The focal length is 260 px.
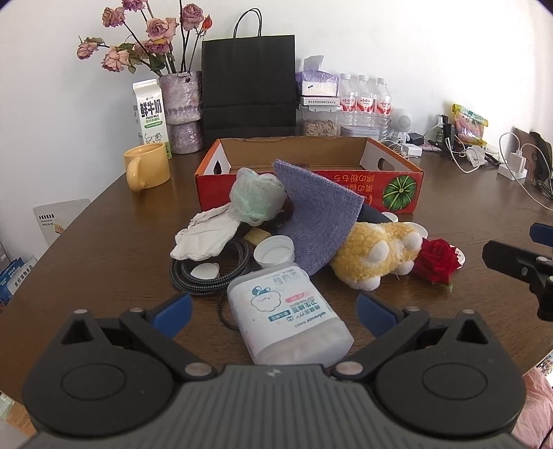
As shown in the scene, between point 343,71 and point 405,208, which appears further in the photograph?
point 343,71

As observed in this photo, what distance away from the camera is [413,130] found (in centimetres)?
78.4

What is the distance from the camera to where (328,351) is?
5.96 inches

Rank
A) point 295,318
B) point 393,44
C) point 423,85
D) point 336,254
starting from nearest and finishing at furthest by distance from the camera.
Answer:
point 295,318
point 336,254
point 393,44
point 423,85

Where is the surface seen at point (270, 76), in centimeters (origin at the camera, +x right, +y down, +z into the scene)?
(-1.0, -40.5, 59.4)

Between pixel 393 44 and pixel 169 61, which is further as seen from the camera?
pixel 393 44

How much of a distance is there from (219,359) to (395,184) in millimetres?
316

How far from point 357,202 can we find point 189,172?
456 mm

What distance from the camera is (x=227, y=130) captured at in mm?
668

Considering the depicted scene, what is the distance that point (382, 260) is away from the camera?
0.213 meters

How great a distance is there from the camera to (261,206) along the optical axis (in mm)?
278

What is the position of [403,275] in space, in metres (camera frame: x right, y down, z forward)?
(0.134, 0.046, 0.243)

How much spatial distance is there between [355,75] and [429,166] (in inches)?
14.19

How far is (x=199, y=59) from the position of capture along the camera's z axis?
630 millimetres

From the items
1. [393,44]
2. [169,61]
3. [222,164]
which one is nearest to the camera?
[222,164]

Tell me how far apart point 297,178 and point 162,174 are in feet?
1.213

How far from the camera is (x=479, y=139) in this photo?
2.430 ft

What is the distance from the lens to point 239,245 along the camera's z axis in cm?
27.7

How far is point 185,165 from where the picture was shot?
0.600 m

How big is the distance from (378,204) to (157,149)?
41.9 centimetres

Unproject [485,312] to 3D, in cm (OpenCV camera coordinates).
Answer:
(22.3, 8.7, 19.5)

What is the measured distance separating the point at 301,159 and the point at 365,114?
0.346 metres
